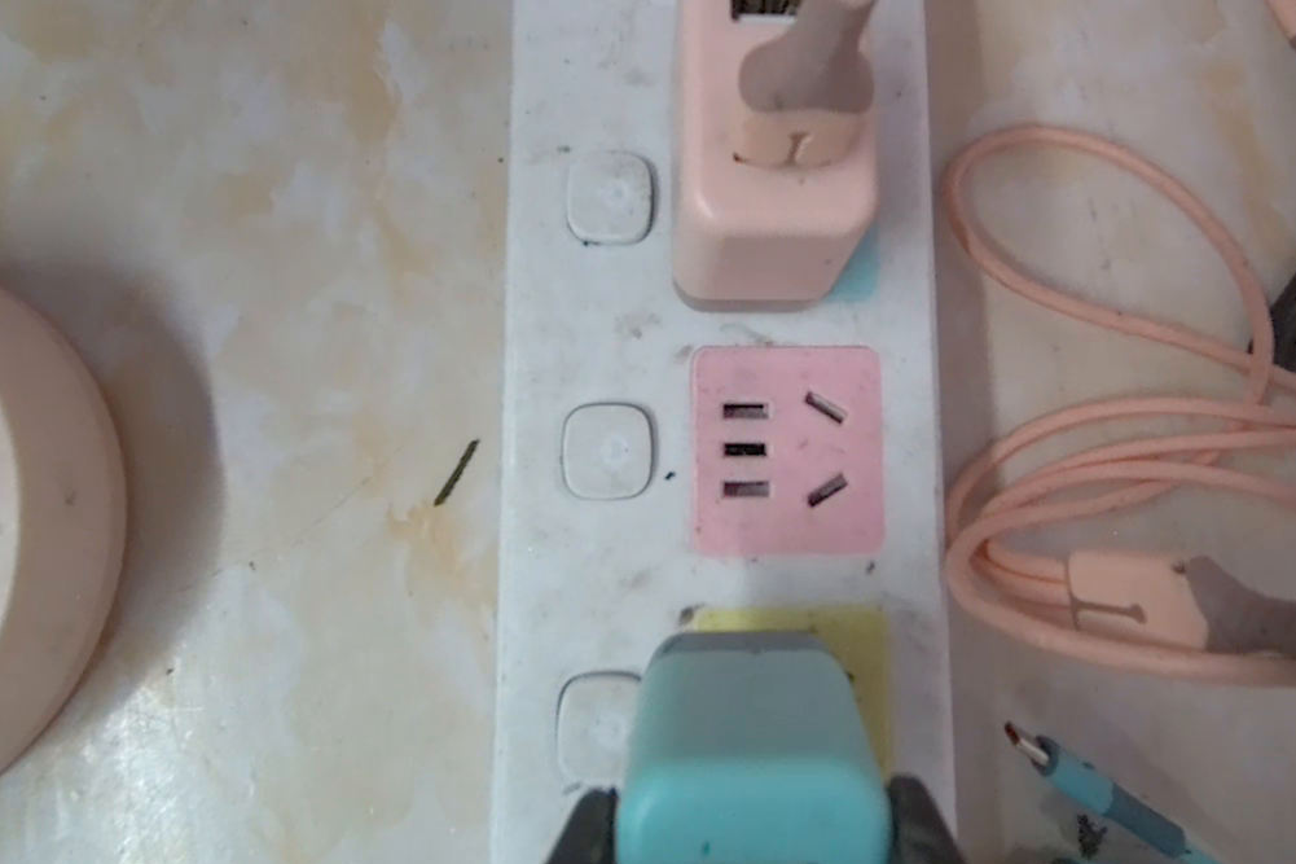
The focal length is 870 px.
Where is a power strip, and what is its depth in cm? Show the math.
Location: (723, 451)
Endpoints: (505, 408), (939, 420)
Apparent span = sqrt((939 - 505)^2 + (420 - 408)^2) = 434 px
Physical span: about 7.7 cm
Distance from the camera = focal length * physical span / apparent span = 870 * 7.7 / 434 = 15.4 cm
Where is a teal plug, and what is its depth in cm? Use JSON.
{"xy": [748, 812], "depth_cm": 8.1}
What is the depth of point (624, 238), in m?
0.154
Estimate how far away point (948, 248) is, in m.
0.193
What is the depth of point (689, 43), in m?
0.114
